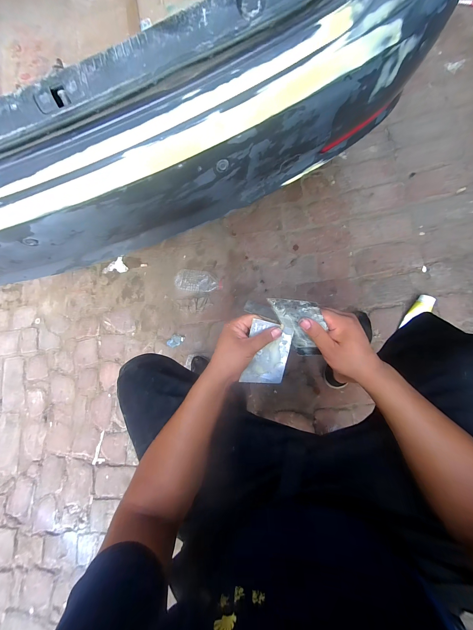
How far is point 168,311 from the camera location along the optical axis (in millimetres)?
1035

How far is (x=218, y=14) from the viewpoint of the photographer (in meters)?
0.356

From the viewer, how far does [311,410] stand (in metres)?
0.892

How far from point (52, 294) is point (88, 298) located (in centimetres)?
18.7

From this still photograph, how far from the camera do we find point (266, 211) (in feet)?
3.367

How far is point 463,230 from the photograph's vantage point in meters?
0.920

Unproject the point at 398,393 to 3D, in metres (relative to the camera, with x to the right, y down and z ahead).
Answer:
(0.230, 0.112, 0.344)

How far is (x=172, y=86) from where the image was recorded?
37.3cm

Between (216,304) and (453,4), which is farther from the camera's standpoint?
(216,304)

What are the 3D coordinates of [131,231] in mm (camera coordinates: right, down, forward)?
(-245, -195, 563)

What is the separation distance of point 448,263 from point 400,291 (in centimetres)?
19.1

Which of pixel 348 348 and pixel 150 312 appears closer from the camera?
pixel 348 348

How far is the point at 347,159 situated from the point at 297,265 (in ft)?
1.636

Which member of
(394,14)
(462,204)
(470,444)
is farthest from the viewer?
(462,204)

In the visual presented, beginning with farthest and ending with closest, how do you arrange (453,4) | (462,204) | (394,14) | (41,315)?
(41,315)
(462,204)
(453,4)
(394,14)

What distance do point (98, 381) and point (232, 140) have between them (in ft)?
3.337

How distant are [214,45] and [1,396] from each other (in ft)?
4.693

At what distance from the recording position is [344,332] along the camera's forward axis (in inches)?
14.24

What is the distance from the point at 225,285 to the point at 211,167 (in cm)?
57.2

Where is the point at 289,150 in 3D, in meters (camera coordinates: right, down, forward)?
(0.109, -0.339, 0.498)

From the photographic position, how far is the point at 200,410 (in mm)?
401

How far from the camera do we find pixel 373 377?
0.356 meters
